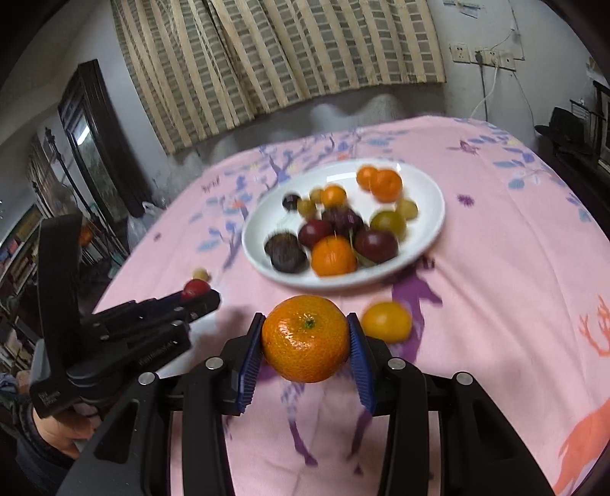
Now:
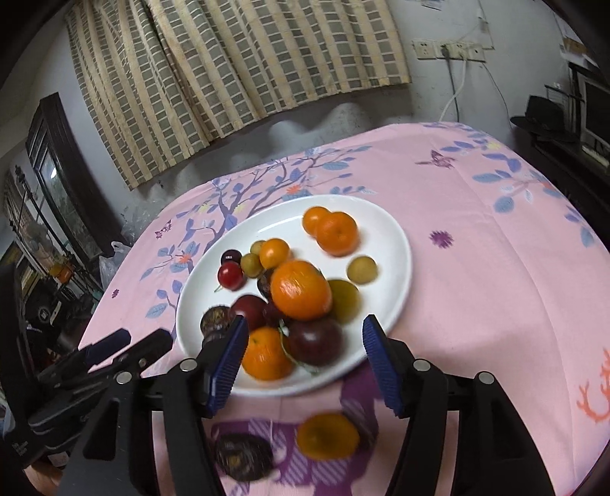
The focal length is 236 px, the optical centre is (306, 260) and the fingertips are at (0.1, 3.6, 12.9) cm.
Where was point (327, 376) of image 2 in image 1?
[383, 271]
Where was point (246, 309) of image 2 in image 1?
[315, 226]
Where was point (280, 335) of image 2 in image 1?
[348, 240]
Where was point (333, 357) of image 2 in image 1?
[389, 258]
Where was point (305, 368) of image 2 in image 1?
[365, 266]
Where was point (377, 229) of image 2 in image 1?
[417, 187]
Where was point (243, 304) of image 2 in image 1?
[312, 223]
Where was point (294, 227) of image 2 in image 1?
[347, 183]
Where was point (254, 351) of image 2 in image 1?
[327, 250]
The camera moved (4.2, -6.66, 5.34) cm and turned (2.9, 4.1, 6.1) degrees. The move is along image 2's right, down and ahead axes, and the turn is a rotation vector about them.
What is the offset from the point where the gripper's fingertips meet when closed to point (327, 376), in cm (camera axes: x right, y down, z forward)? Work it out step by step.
Same point in image 1: (383, 271)
Lens distortion: too large to triangulate
Estimated depth ≈ 13.7 cm
Right of the camera ≈ 1.4 cm
Down from the camera ≈ 7.4 cm
Offset = (right, down, depth) − fingertips = (1.4, 7.4, 13.7) − (0.1, 3.6, 12.9) = (1.3, 3.8, 0.8) cm
If I closed now, would that point be between the fingertips? no
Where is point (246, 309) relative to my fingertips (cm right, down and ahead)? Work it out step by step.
Same point in image 1: (315, 226)
Lens distortion: small
With the camera's turn undone = (315, 226) rotated by (-2.9, -4.1, -6.1) degrees = (295, 238)
Disparity in y = 238 − 309 = -71 px
Pixels from centre = 238 − 260 = -22 px
Depth = (focal length × move down − pixels from centre × move ahead) / disparity = (236 × (-6.66) − (-22) × 5.34) / (-71) = (-1571.76 − (-117.48)) / (-71) = -1454.28 / (-71) = 20.5 cm
Right of the camera ≈ -5.4 cm
Down from the camera ≈ 4.5 cm
Offset = (right, down, depth) − fingertips = (-5.4, 4.5, 20.5) − (0.1, 3.6, 12.9) = (-5.5, 0.9, 7.6) cm
If I closed now, would that point be between the fingertips? no
